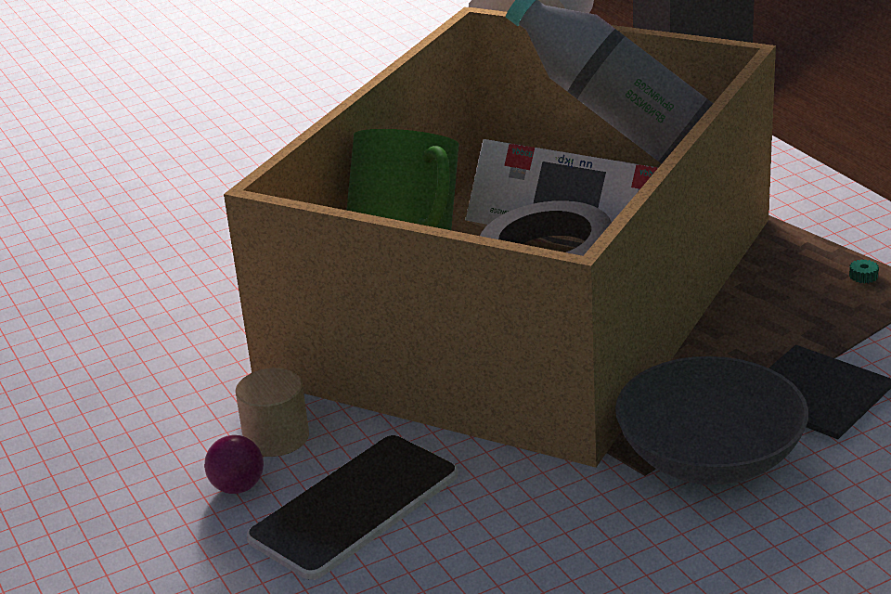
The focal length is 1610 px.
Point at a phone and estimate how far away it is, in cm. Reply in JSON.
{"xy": [351, 507], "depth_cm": 114.2}
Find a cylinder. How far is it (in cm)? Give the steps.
Pixel: (273, 410)
Opposite edges: (265, 368), (279, 454)
Size in pixels = √((279 - 265)² + (454 - 368)²) = 87 px
Actual size ≈ 6.7 cm
Depth = focal length × actual size / size in pixels = 1610 × 6.7 / 87 = 124.0 cm
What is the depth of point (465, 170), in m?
1.553
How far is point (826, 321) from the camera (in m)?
1.317
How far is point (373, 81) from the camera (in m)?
1.374
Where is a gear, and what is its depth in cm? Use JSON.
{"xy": [863, 271], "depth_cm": 136.0}
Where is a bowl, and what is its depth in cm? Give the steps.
Pixel: (712, 419)
Opposite edges: (617, 420), (807, 420)
Size in pixels = 807 - 617 = 190 px
Actual size ≈ 13.4 cm
Depth = focal length × actual size / size in pixels = 1610 × 13.4 / 190 = 113.5 cm
